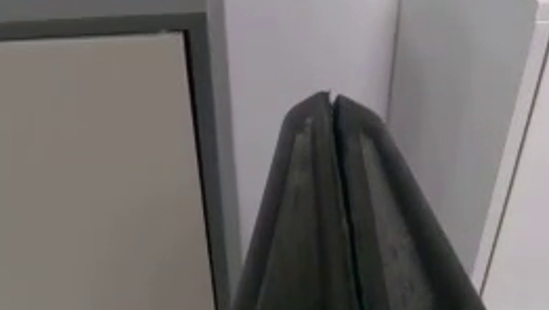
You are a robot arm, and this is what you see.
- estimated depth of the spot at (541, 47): 0.40 m
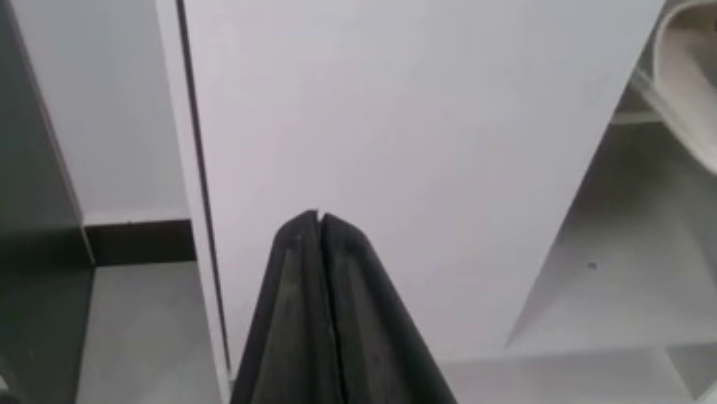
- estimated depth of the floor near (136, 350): 0.71 m
